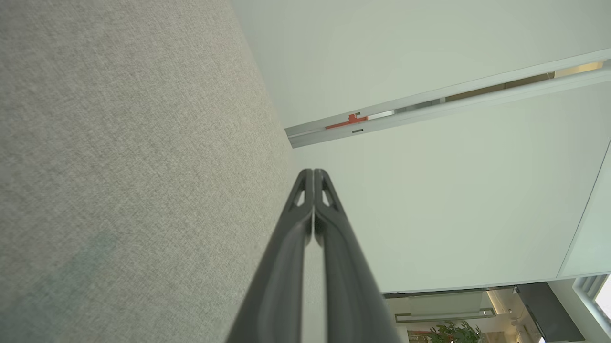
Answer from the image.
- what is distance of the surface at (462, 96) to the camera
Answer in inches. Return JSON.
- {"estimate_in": 25.6}
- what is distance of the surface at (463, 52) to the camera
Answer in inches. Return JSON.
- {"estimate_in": 23.4}
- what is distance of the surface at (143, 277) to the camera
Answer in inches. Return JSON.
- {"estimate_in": 5.7}
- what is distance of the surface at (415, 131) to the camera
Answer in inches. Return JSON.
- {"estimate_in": 28.4}
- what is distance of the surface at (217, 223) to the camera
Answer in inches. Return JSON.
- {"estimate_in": 8.4}
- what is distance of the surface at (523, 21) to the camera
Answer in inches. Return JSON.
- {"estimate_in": 21.2}
